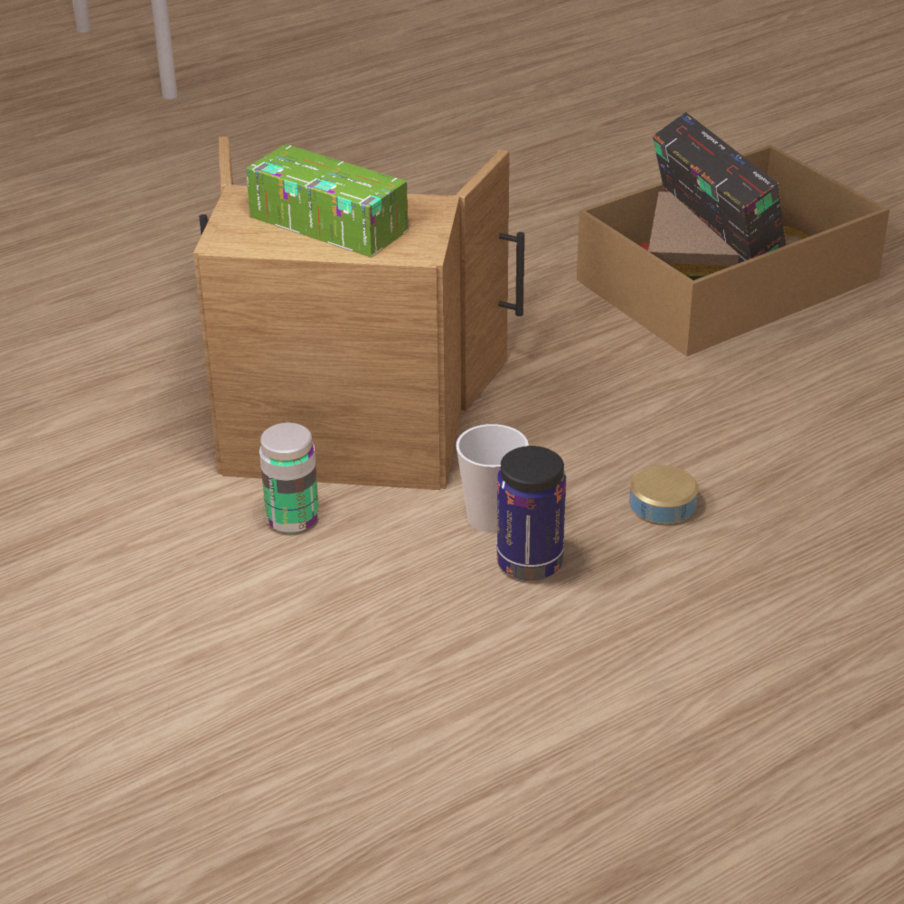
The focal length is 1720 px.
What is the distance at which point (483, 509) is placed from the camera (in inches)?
83.44

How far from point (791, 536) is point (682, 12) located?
1.678 meters

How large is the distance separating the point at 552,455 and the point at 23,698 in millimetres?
662

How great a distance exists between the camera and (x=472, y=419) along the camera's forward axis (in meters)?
2.340

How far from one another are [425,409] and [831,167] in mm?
1123

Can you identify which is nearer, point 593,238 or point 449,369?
point 449,369

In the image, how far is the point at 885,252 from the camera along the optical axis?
2695 mm

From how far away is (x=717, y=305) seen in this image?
2.443 meters

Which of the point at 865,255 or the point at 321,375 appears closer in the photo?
the point at 321,375

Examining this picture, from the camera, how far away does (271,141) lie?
3.029 meters

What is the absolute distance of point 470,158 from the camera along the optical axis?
296.9cm

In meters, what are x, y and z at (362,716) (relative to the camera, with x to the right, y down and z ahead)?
(-0.098, 0.290, 1.889)

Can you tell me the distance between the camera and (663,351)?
2.473m

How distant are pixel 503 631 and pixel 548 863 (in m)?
0.345

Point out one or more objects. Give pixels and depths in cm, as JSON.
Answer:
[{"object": "jar", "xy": [531, 513], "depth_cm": 200.2}, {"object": "cup", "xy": [484, 470], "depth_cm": 207.3}]

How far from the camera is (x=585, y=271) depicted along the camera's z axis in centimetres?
260.7

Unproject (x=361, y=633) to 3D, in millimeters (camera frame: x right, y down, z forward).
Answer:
(-105, 210, 1997)

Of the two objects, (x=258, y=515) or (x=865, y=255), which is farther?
(x=865, y=255)
